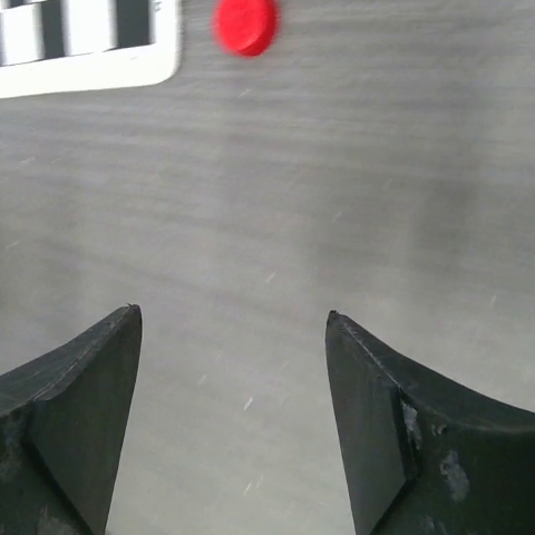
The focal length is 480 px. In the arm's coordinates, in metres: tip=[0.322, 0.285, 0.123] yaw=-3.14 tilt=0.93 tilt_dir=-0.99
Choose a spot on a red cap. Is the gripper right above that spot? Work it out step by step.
Red cap: at (252, 30)
Going straight down, the gripper lands at: (358, 281)
Offset right in the image ≈ -0.048 m
Offset up in the image ≈ 0.117 m
Image right, in the arm's axes = (cos(yaw), sin(yaw)) = (cos(-3.14), sin(-3.14)) = (-1.000, -0.002)
Image up, in the arm's axes = (-sin(yaw), cos(yaw)) = (0.002, -1.000)
Move = offset right · image right + offset up · image up = -0.048 · (-1.000, -0.002) + 0.117 · (0.002, -1.000) = (0.048, -0.117) m
Target = tip + move = (0.322, 0.285) + (0.048, -0.117) = (0.370, 0.168) m
Distance to move = √(0.048² + (-0.117)²) = 0.126 m
Lined up (within 0.02 m)? 0.126 ≥ 0.02, so no
